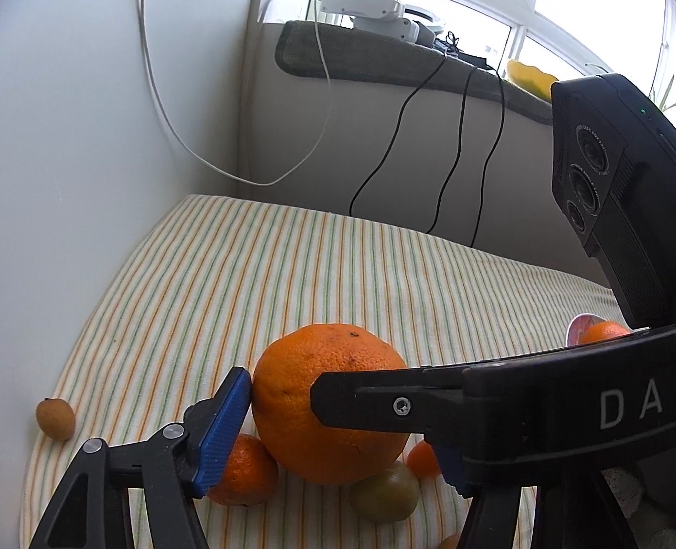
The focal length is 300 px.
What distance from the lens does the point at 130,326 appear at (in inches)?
6.43

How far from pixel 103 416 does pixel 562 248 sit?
2.265 feet

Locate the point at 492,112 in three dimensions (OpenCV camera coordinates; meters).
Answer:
(0.214, -0.229, 0.334)

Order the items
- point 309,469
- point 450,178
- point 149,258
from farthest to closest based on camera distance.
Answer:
1. point 450,178
2. point 149,258
3. point 309,469

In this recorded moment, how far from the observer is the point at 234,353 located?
0.169 meters

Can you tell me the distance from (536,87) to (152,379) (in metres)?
0.621

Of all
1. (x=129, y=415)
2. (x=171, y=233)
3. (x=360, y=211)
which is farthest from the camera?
(x=360, y=211)

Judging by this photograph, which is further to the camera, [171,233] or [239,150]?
[239,150]

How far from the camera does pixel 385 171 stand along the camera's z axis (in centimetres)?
40.7

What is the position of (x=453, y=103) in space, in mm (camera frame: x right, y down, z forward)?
(155, -231, 333)

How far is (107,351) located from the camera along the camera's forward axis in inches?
5.80

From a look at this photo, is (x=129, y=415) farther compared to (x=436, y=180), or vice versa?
(x=436, y=180)

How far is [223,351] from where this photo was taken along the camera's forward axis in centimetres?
16.8

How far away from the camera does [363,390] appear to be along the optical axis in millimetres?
82

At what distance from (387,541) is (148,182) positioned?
307mm

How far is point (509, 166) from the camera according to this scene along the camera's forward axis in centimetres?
38.7

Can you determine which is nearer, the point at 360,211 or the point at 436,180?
the point at 436,180

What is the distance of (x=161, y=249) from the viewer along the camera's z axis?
8.57 inches

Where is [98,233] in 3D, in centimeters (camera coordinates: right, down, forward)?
(-17.0, -3.3, 16.3)

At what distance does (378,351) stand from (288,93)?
14.68 inches

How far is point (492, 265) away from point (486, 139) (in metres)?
0.201

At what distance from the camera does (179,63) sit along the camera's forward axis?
0.193 m

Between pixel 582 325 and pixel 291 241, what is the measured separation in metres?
0.286
